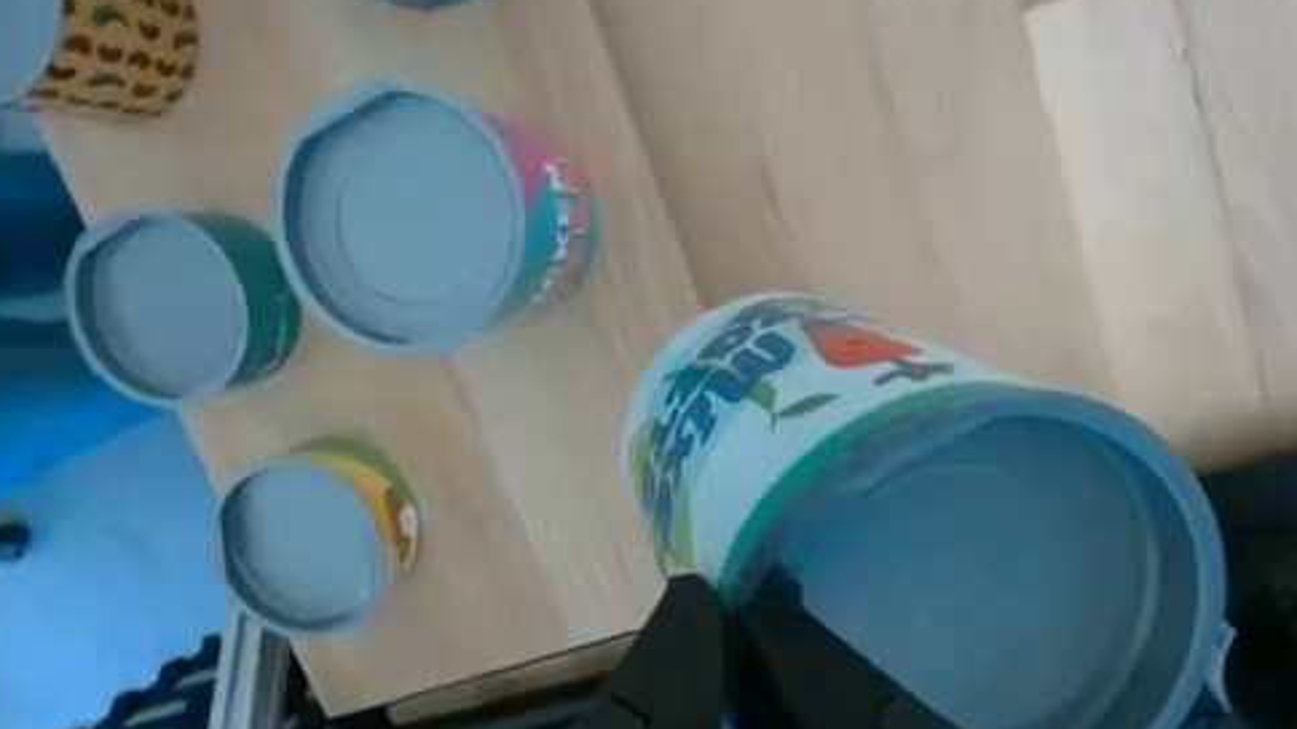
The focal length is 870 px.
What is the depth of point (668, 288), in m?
0.283
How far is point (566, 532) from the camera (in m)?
0.312
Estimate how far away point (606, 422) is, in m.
0.298
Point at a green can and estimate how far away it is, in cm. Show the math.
Position in the image: (186, 317)
Endpoints: (148, 213), (212, 396)
Size in the image = √((212 − 148)² + (396 − 213)²) = 194 px
Actual size ≈ 6.1 cm
Distance from the camera = focal length × actual size ÷ size in the image = 870 × 6.1 ÷ 194 = 27.4 cm
